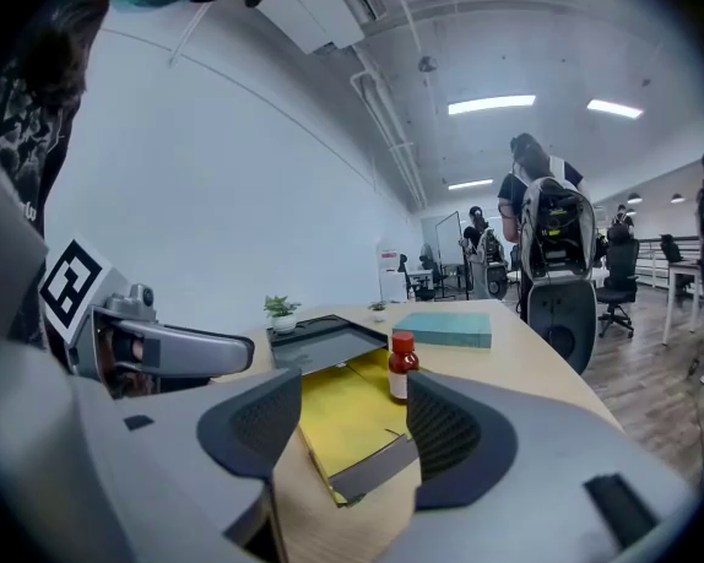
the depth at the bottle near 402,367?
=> 24.0 centimetres.
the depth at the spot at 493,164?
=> 386.1 centimetres.
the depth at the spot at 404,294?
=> 241.7 centimetres.
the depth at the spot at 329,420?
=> 22.7 centimetres.
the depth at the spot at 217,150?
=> 66.6 centimetres.
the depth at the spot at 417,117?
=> 267.9 centimetres.
